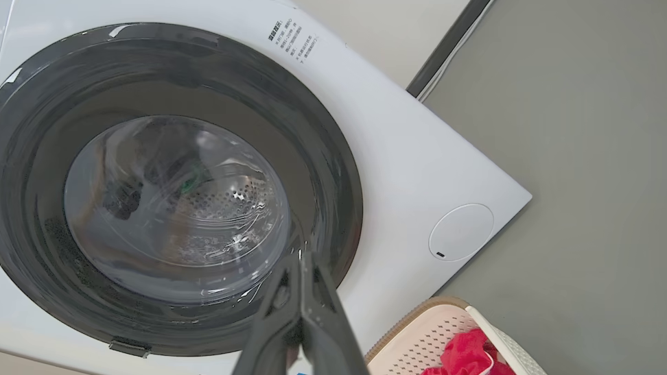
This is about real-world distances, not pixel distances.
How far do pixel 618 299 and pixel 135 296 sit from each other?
66.9 cm

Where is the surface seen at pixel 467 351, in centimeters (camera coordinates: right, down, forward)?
(17.2, 21.1, 44.3)

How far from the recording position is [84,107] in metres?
0.349

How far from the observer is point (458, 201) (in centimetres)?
50.4

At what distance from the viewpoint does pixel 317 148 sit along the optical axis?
0.411 m

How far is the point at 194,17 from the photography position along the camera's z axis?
33.3 cm

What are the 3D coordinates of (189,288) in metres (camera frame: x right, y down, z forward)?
(-0.237, 0.166, 0.529)

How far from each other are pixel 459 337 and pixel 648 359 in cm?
19.8

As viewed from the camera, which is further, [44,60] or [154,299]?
[154,299]

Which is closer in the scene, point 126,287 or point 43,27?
point 43,27

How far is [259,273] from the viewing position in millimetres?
530

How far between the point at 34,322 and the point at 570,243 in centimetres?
81.0

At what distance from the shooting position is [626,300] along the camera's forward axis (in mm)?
436

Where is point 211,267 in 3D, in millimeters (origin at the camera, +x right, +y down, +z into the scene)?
(-200, 132, 535)

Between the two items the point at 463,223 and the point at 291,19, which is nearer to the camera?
the point at 291,19

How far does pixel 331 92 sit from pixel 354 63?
0.128 ft

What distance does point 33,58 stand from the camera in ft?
1.041

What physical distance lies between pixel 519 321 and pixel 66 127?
0.655 m

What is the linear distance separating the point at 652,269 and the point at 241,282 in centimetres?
54.6

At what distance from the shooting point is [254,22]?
1.138ft

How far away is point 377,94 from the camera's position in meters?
0.406
